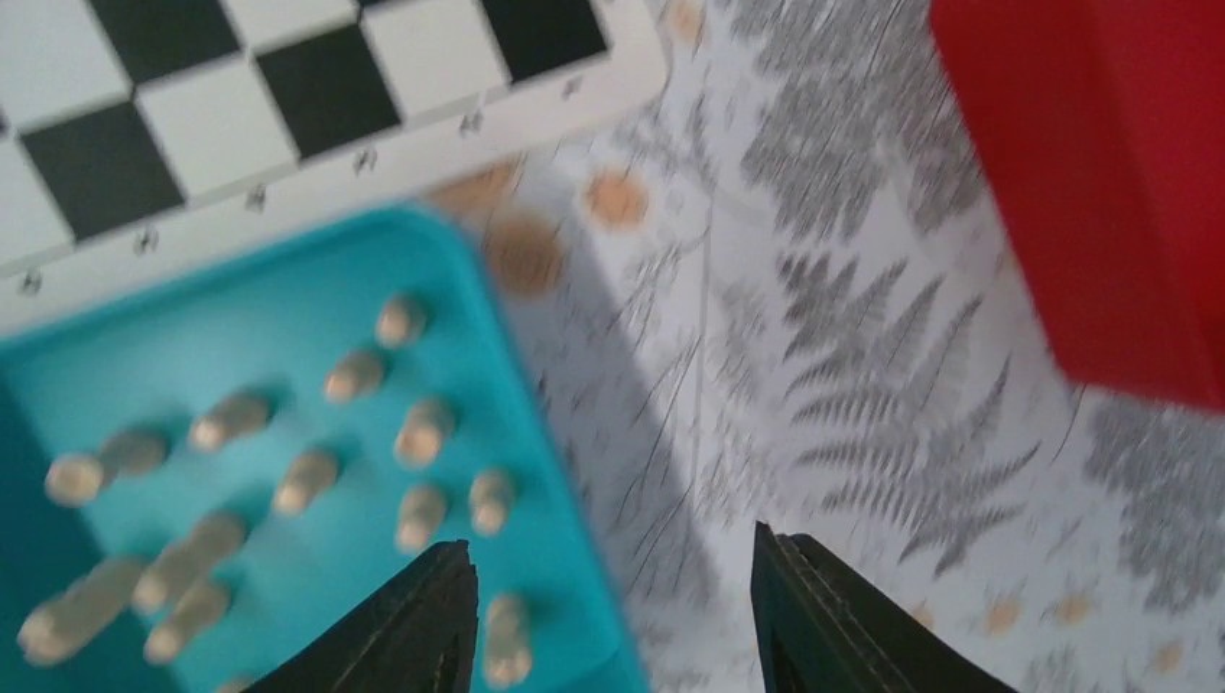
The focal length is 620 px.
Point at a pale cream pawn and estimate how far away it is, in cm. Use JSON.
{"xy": [78, 612], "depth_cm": 18.2}
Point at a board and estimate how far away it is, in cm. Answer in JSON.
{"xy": [214, 121], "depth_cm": 19.7}
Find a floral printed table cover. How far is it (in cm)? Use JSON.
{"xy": [754, 267], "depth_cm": 23.3}
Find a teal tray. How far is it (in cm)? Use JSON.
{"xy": [249, 325], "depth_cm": 20.6}
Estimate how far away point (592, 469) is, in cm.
23.4
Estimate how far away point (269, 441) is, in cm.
21.2
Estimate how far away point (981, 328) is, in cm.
25.2
